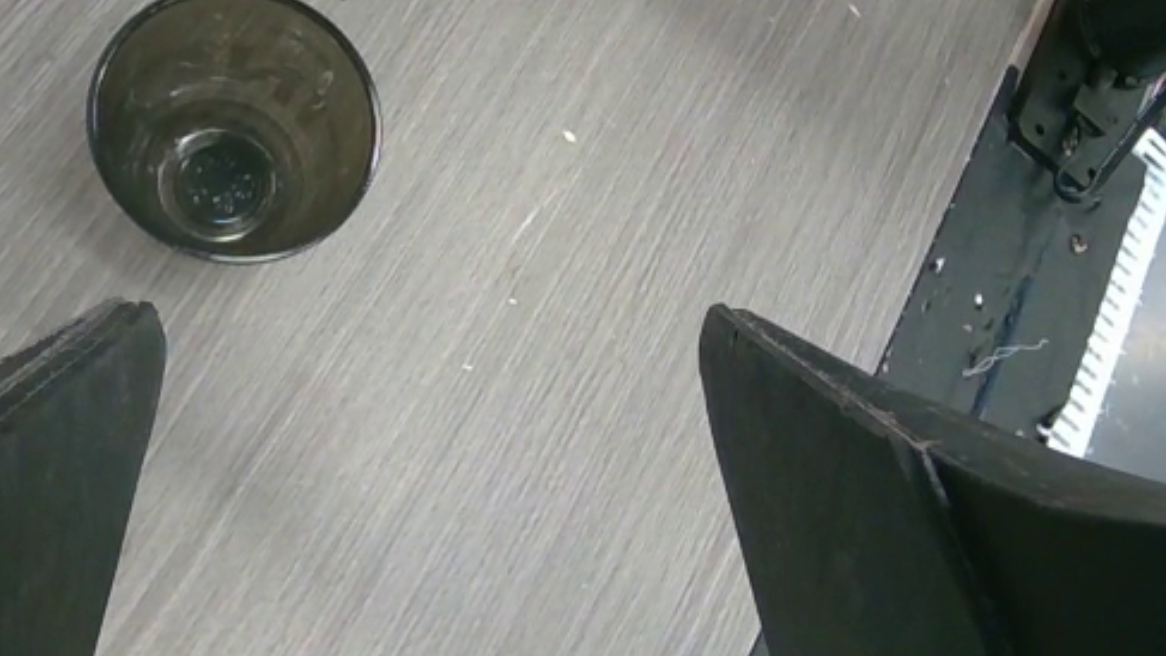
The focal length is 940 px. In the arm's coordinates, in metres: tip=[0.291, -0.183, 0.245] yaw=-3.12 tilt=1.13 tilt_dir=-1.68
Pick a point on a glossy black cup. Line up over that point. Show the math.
Glossy black cup: pixel (233, 113)
Where the gripper would land: (273, 390)
Error right in the picture ≈ -0.022 m
Error up in the picture ≈ 0.107 m
Picture right, in the arm's axes = (cos(yaw), sin(yaw)) = (cos(-3.12), sin(-3.12)) = (-1.000, -0.022)
Picture up, in the arm's axes = (-sin(yaw), cos(yaw)) = (0.022, -1.000)
Move = error right × picture right + error up × picture up = -0.022 × (-1.000, -0.022) + 0.107 × (0.022, -1.000) = (0.024, -0.107) m
Target = tip + move = (0.291, -0.183) + (0.024, -0.107) = (0.315, -0.290) m
Length of the move = √(0.024² + (-0.107)²) = 0.110 m
Lined up to begin with (within 0.02 m)? 0.110 ≥ 0.02, so no
